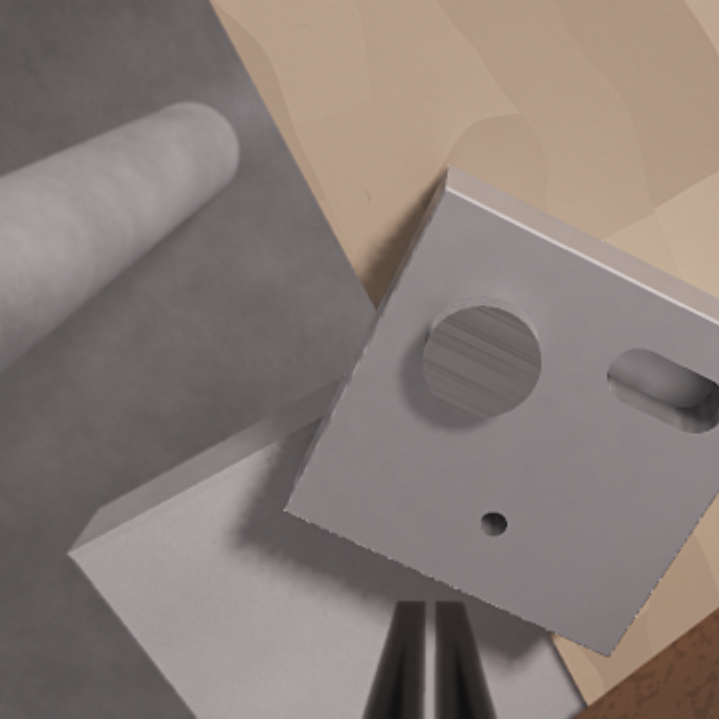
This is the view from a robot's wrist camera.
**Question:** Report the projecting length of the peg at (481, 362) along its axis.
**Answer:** 7 mm

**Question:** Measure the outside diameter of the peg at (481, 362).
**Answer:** 23 mm

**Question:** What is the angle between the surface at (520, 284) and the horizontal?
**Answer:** 0 deg

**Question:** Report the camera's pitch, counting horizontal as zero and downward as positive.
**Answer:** 69 deg

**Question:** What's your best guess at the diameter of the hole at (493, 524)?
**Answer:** 6 mm

